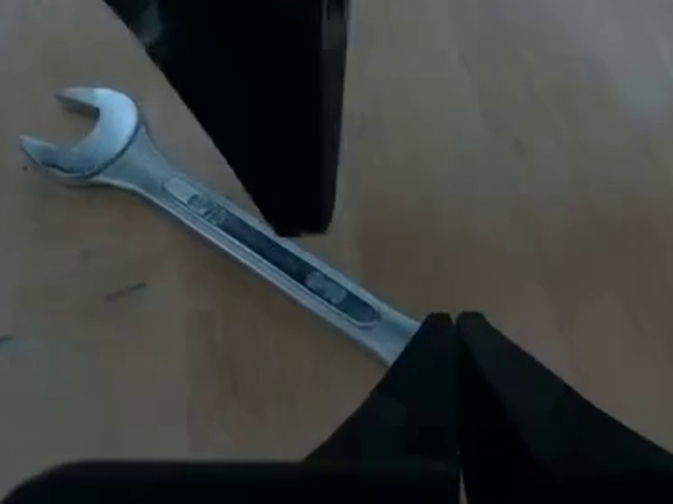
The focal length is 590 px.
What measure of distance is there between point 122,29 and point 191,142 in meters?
0.048

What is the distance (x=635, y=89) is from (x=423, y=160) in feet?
0.239

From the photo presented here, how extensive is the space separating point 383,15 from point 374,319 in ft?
0.334

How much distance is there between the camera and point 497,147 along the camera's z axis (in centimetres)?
16.0

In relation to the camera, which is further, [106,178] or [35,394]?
[106,178]

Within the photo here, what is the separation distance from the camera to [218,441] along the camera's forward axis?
12.7cm

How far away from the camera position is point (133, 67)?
0.566 ft

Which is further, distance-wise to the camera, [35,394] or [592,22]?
[592,22]

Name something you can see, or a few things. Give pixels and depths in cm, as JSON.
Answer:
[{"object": "silver wrench", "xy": [218, 229], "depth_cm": 14.7}]

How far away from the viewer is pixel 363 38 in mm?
179

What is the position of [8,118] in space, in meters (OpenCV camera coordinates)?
(-0.087, -0.036, 0.165)

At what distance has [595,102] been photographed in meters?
0.168

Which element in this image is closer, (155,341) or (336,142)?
(336,142)

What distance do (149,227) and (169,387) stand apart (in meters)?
0.040

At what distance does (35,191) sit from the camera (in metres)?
0.154

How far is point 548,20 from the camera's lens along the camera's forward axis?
0.183 metres

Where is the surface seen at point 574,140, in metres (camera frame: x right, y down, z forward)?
(0.068, -0.032, 0.162)

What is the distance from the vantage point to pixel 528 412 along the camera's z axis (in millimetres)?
67
